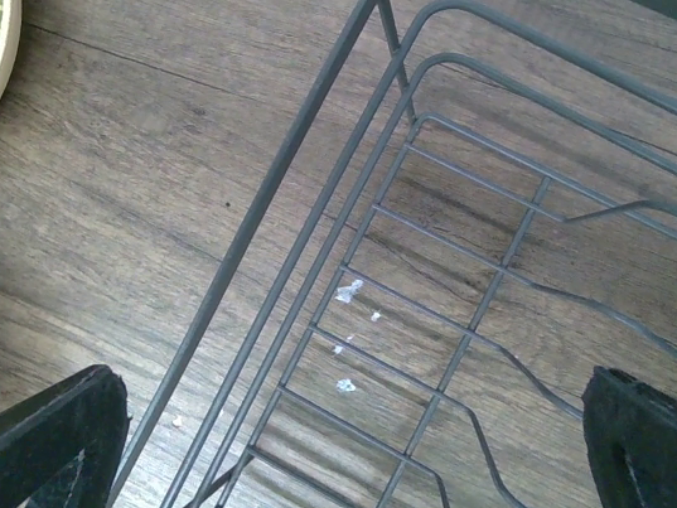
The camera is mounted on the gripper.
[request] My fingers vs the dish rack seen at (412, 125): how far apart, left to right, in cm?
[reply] Right by 2.7 cm.
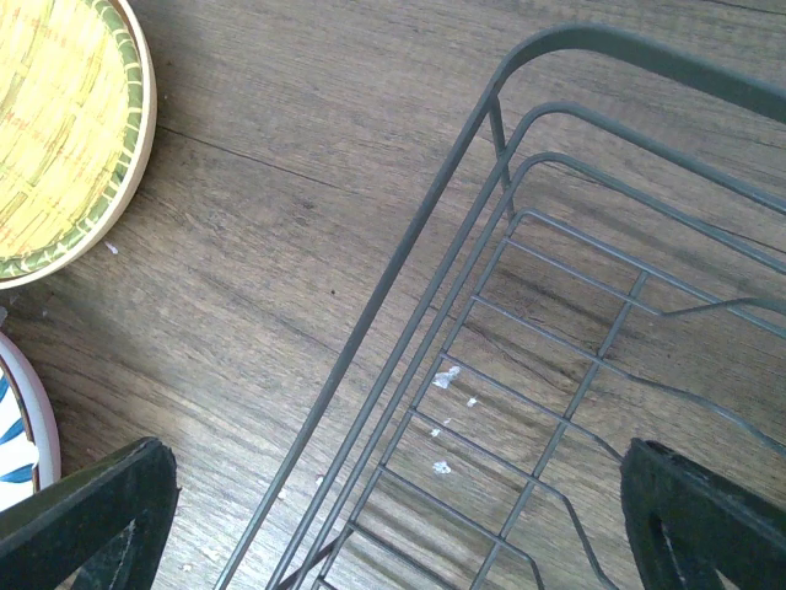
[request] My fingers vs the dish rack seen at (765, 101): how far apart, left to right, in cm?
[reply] Right by 8.8 cm.
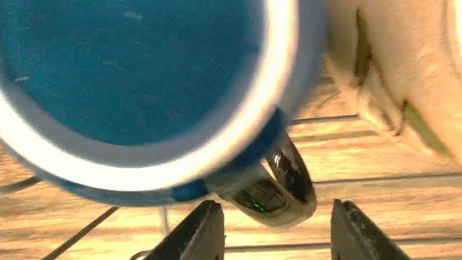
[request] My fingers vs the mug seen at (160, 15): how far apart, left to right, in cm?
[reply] Left by 2.5 cm.
